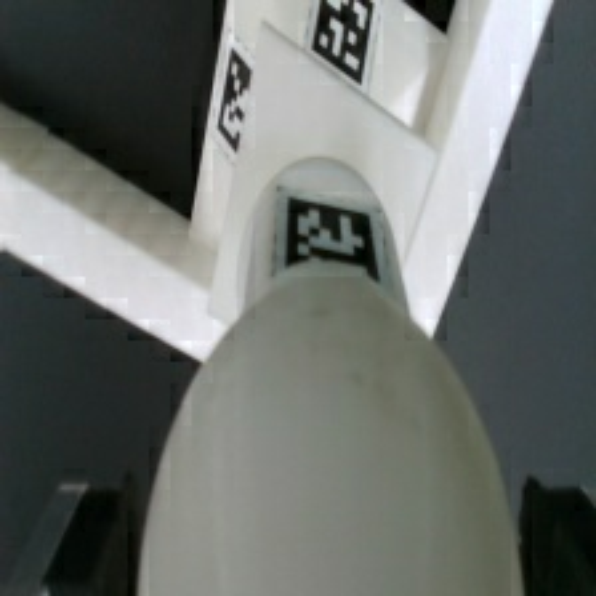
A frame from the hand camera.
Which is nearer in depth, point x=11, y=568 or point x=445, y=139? point x=445, y=139
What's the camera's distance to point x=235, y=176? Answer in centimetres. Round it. 13
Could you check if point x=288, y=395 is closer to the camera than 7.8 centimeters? Yes
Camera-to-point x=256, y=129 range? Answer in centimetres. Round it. 12
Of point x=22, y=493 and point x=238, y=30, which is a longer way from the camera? point x=22, y=493
